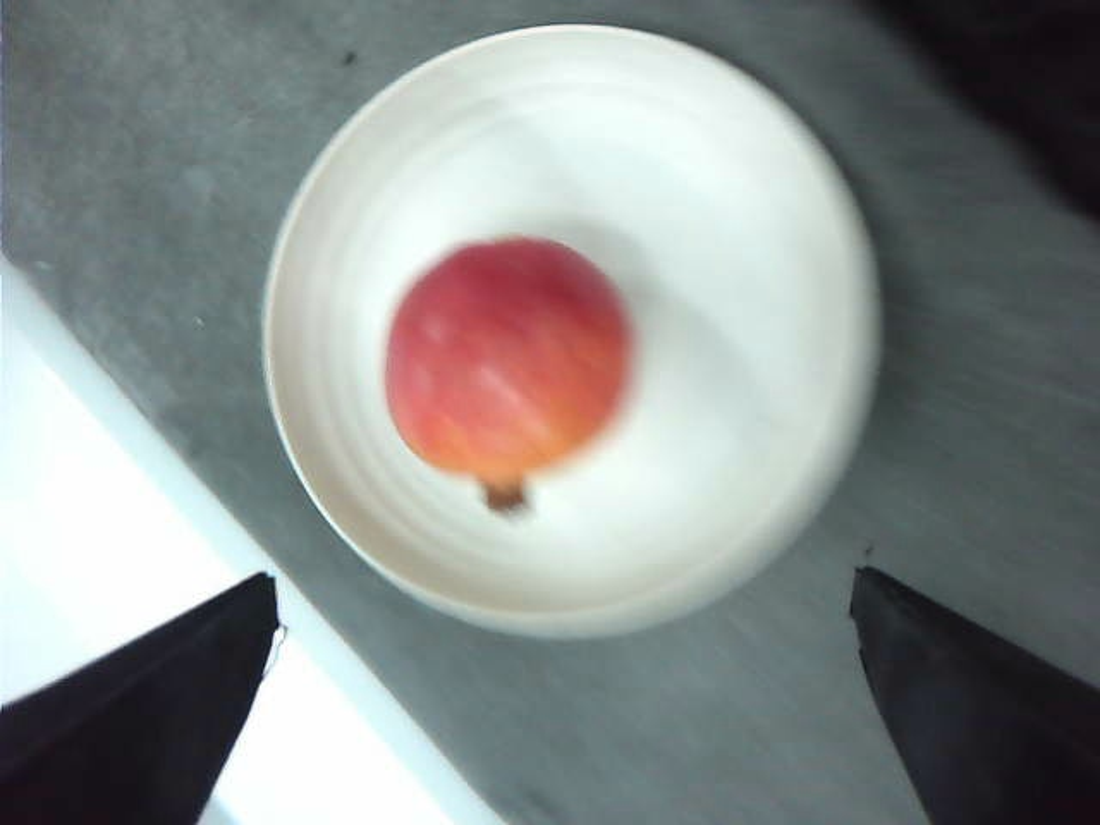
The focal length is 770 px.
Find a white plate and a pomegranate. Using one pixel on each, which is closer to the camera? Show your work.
White plate: pixel (616, 145), depth: about 25.7 cm
Pomegranate: pixel (509, 339), depth: about 21.3 cm
Comparison: 21.3 < 25.7
Closer to the camera: pomegranate
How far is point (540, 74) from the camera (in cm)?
24.8
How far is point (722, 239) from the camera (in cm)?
25.9
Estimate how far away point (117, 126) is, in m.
0.292
